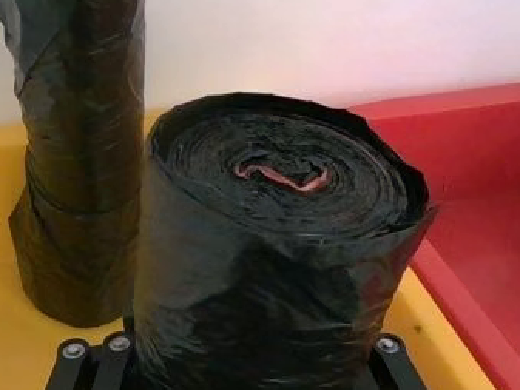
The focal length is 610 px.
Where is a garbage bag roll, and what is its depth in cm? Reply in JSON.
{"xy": [278, 255], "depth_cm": 9.4}
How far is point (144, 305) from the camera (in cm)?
12.5
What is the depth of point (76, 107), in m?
0.21
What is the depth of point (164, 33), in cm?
26.6
